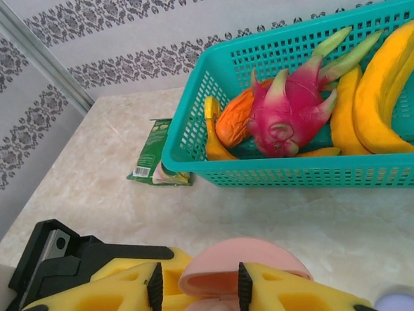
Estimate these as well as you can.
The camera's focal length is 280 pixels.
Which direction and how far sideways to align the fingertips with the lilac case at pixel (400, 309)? right 18.3 centimeters
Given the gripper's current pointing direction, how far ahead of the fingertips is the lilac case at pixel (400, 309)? approx. 10.1 centimeters
